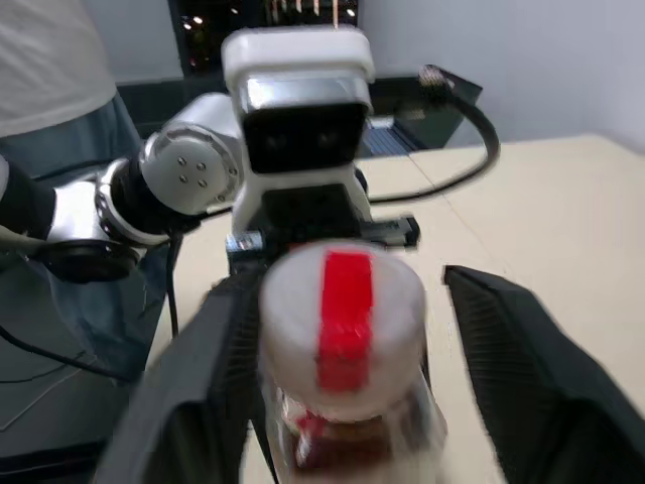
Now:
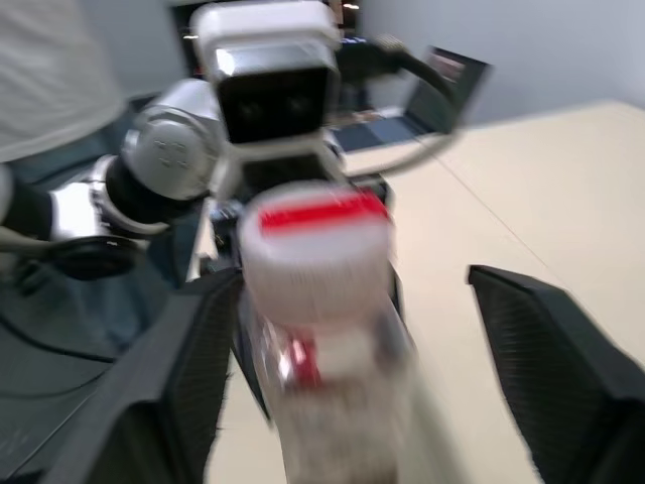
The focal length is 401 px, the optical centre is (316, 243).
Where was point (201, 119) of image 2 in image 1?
[223, 137]
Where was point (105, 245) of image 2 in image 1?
[101, 250]
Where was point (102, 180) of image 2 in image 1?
[108, 183]
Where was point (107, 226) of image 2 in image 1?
[105, 230]
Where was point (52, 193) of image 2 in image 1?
[55, 190]
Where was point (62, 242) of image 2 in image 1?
[57, 242]
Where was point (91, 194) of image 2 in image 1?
[96, 196]
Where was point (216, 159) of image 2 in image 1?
[235, 179]
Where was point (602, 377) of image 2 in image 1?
on the gripper
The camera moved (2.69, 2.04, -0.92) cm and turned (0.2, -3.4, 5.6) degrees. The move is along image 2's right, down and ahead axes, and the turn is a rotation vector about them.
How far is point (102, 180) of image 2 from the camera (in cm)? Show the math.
In image 1: (108, 183)
Lens distortion: small
Corrected for the turn = (108, 183) rotated by (-0.2, 3.4, -5.6) degrees = (133, 205)
Disparity in x = 133 - 102 = 31 px
Pixels from centre = 133 - 316 = -183 px
Depth = (focal length * move right - pixels from centre * move ahead) / disparity = (401 * 2.69 - (-183) * (-0.92)) / 31 = (1078.69 - 168.36) / 31 = 910.33 / 31 = 29.4 cm
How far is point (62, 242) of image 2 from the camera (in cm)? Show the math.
In image 1: (57, 242)
Lens distortion: small
Corrected for the turn = (57, 242) rotated by (-0.2, 3.4, -5.6) degrees = (91, 267)
Disparity in x = 91 - 62 = 29 px
Pixels from centre = 91 - 316 = -225 px
Depth = (focal length * move right - pixels from centre * move ahead) / disparity = (401 * 2.69 - (-225) * (-0.92)) / 29 = (1078.69 - 207) / 29 = 871.69 / 29 = 30.1 cm
